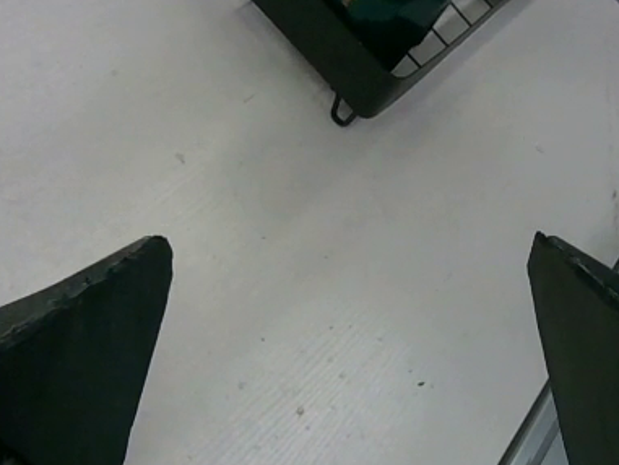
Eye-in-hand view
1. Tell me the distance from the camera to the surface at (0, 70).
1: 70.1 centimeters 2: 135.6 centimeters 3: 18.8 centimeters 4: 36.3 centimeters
4
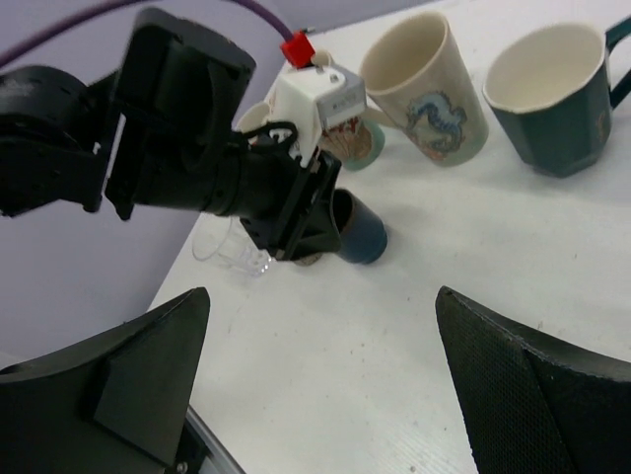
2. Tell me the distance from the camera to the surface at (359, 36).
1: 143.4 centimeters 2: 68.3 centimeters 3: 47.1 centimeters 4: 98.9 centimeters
2
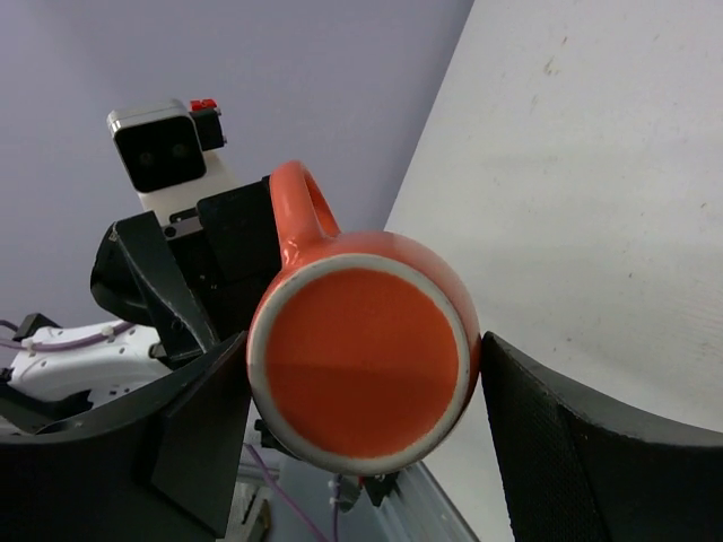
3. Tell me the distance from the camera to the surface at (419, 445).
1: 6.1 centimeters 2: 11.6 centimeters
2
